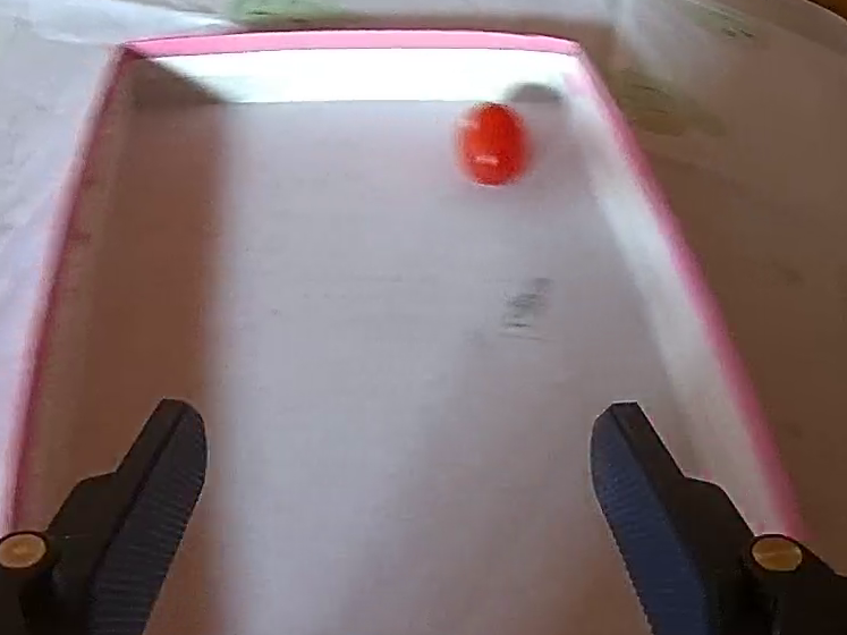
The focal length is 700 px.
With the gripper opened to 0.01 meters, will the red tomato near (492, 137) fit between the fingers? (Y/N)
N

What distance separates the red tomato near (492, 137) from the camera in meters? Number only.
0.243

